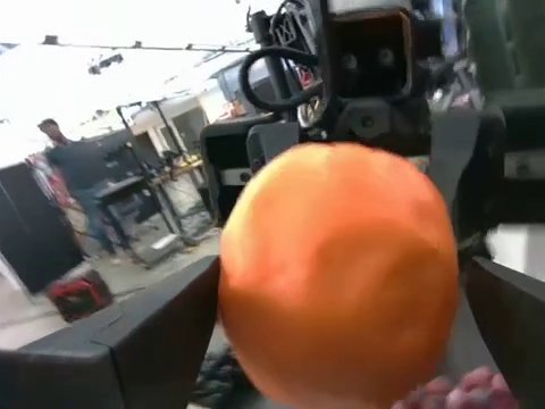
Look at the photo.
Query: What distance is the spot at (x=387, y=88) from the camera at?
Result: around 188 mm
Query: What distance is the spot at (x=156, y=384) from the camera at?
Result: around 74 mm
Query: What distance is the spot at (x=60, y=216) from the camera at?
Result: around 4630 mm
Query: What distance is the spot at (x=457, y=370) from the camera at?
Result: around 340 mm
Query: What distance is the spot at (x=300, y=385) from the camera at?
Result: around 90 mm
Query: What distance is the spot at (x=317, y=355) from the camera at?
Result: around 86 mm
